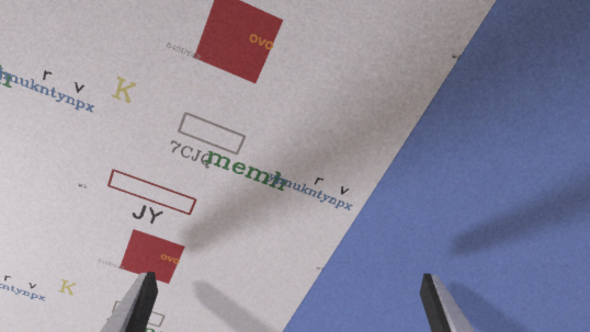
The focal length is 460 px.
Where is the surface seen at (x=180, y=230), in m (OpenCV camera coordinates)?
(-0.038, 0.021, 0.153)

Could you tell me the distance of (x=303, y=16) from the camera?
0.12 metres

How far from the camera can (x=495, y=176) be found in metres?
0.14

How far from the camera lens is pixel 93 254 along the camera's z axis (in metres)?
0.16

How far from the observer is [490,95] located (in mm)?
129

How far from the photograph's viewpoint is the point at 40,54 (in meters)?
0.12

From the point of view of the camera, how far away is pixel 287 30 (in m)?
0.12

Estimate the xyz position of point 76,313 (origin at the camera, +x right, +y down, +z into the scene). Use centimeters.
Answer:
(-8.2, 5.5, 17.3)

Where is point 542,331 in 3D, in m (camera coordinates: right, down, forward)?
(0.094, 0.063, 0.178)

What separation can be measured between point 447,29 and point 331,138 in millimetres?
43

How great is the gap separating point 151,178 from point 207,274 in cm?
4.2

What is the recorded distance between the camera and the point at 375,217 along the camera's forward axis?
0.15 m

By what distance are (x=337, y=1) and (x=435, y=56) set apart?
0.100 feet

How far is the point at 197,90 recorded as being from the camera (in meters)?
0.13

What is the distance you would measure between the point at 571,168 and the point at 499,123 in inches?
1.15

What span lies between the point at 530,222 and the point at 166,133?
4.68 inches

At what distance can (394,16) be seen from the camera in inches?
4.64
